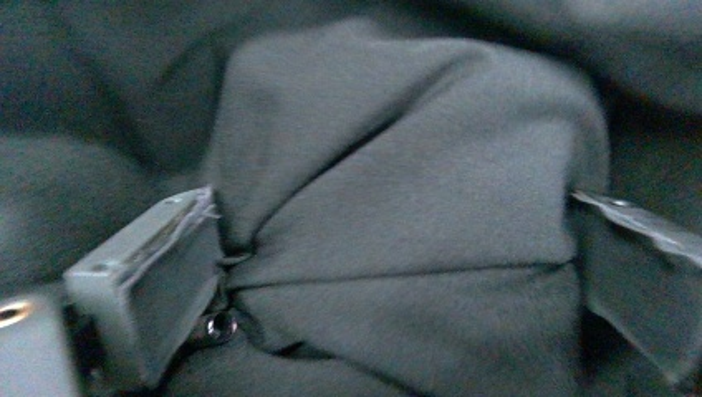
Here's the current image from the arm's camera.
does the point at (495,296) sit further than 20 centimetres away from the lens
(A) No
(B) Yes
(A)
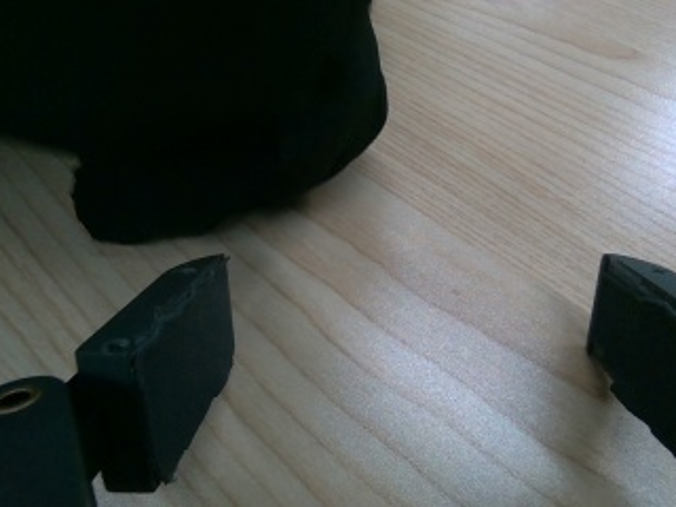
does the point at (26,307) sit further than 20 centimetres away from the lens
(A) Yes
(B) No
(B)
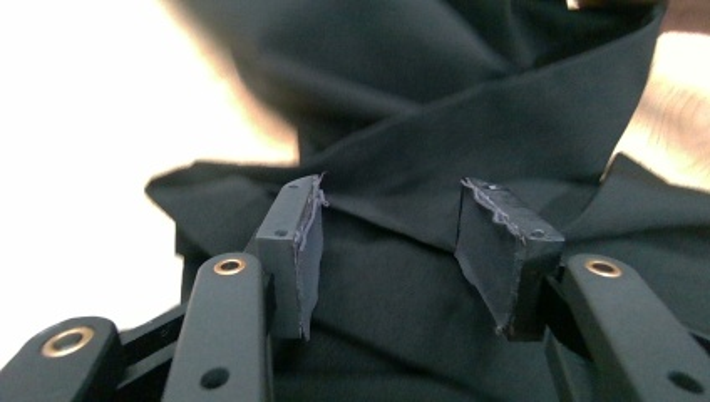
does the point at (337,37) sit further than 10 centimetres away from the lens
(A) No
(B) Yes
(B)
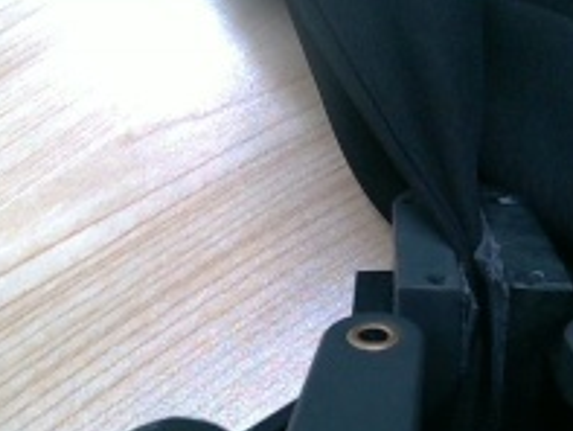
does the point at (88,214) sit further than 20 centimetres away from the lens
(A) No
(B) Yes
(A)
